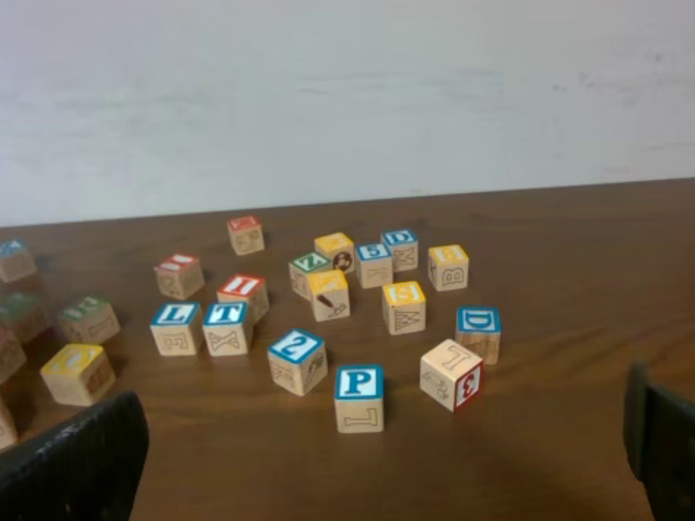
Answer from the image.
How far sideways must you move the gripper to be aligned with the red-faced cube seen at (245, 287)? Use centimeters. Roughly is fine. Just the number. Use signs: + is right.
-12
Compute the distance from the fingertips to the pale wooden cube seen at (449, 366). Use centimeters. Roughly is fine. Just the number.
22
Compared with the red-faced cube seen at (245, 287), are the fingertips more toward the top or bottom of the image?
Bottom.
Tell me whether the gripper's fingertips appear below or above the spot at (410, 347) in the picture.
Below.
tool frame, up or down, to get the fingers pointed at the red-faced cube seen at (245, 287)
down
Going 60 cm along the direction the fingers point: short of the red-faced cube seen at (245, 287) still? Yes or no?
No.
